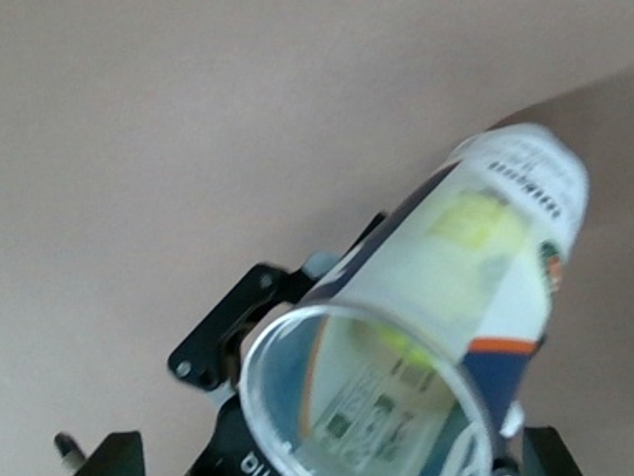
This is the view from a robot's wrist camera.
Can you tell how far the point at 161,262 is from the camera, in millimeters? Leave out the unit.
Answer:
515
Measure the straight-line distance from the point at 15,335 to the point at 141,249. (in millimeters) Leave out the unit.
Answer:
235
Please tell me whether the point at 221,417 or the point at 15,335 is farther from the camera.
Answer:
point at 15,335
How much is the distance from the point at 374,335 to the point at 161,262, in millimeters? Leave out the unit.
Answer:
325
How far is the point at 374,335 from me, looking through this camera, in millimeters? Leave out the unit.
Answer:
223
How far is the point at 141,249 from where the picture was taken, in millimeters? Leave out the unit.
Answer:
520
